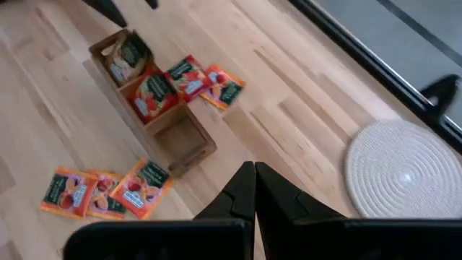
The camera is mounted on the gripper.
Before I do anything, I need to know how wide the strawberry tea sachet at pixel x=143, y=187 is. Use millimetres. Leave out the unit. 66
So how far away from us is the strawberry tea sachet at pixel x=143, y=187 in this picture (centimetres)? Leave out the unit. 35.9
